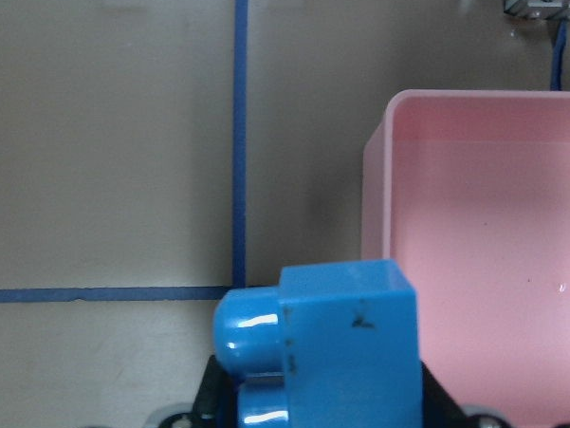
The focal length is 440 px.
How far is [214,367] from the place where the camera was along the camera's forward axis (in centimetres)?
13.8

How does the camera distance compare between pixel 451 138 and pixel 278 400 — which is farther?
pixel 451 138

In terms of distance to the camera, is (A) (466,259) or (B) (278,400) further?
(A) (466,259)

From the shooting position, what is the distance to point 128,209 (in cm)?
34.0

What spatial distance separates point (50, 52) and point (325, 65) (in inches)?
8.37

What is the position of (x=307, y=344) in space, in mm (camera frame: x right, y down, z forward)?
(6, 35, 119)

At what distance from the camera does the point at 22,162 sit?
33.9 cm

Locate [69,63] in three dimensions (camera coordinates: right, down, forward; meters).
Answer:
(-0.166, -0.116, 0.340)

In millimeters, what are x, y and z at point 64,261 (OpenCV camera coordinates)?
(-170, 37, 339)

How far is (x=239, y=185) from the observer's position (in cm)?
34.1

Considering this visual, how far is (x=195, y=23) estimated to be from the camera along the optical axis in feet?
1.120

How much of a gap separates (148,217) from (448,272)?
0.234 m

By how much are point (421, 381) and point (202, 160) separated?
258 mm

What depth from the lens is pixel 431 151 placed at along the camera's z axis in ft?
1.108

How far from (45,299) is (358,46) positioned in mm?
311

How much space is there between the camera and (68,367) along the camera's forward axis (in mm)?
338

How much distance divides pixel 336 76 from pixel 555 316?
0.828 feet

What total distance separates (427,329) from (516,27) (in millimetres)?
246

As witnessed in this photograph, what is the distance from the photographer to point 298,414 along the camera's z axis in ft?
0.400

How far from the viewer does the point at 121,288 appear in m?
0.338
